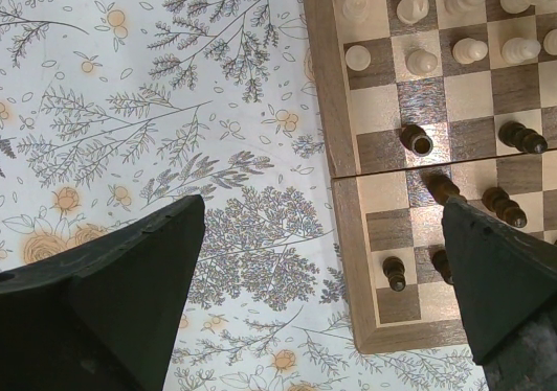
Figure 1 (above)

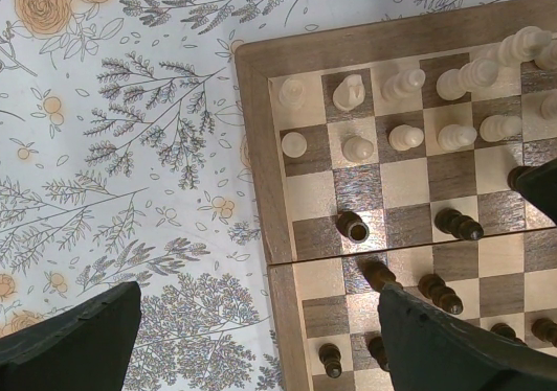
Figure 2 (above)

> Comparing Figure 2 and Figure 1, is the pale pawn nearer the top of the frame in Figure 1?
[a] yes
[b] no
a
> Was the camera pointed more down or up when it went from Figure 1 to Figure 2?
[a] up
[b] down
a
